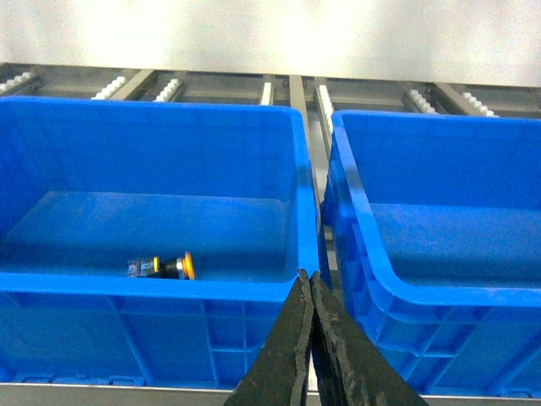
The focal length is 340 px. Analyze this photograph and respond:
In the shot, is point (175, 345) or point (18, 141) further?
point (18, 141)

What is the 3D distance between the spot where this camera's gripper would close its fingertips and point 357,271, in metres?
0.22

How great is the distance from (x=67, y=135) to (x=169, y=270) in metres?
0.26

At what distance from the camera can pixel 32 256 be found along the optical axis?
459 millimetres

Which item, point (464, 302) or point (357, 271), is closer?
point (464, 302)

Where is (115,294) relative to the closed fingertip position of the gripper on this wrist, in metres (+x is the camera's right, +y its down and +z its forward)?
(-0.112, 0.030, 0.117)

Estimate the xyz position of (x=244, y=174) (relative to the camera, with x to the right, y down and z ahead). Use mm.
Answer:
(-48, -59, 525)

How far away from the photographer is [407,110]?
3.331ft

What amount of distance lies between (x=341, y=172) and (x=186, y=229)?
0.26 metres

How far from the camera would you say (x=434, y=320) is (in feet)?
0.78

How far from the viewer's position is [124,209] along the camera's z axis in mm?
529

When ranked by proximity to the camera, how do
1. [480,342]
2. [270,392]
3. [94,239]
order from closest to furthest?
[270,392], [480,342], [94,239]

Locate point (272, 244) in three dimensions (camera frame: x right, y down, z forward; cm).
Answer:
(-0.5, 4.5, 48.5)

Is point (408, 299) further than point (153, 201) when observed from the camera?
No

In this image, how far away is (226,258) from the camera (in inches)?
18.37

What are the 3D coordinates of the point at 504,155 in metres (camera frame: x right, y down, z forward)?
(0.342, -0.087, 0.505)

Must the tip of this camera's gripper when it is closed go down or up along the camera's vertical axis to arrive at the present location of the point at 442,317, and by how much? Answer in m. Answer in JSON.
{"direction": "down", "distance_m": 0.050}

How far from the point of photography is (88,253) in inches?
18.40

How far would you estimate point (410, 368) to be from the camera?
0.29 metres

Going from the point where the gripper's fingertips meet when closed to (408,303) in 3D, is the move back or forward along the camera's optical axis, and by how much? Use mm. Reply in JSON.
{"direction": "forward", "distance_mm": 132}

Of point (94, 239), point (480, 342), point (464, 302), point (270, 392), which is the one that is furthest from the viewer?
point (94, 239)

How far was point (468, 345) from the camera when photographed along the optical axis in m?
0.27

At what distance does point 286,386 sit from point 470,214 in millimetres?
587

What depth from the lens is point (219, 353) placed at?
275 millimetres

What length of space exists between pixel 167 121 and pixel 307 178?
0.799 ft

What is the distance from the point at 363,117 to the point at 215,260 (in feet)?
0.92

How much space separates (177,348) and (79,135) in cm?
37.0
